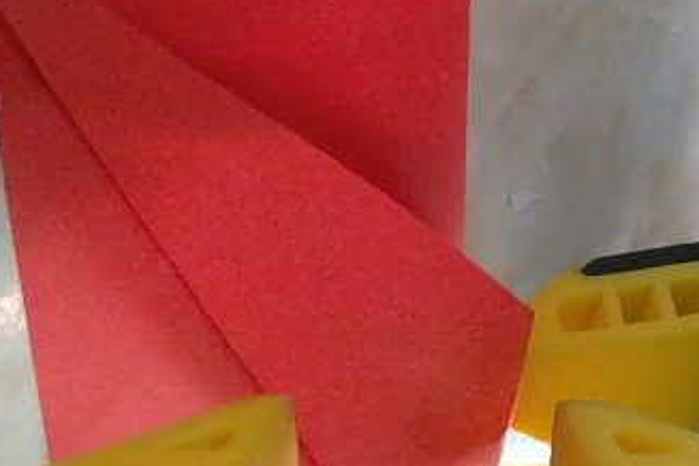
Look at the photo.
Prompt: left or right to line up w/ the red paper near x=178, y=227?
Response: left

Prompt: Ignoring left-right and up-down, how far ahead of the fingers along the gripper's pointing direction is the red paper near x=178, y=227?
Response: about 3.7 cm

Prompt: Looking through the gripper camera, what's the vertical distance between the gripper's aim line and the red paper near x=178, y=227?
Response: 0.4 cm up

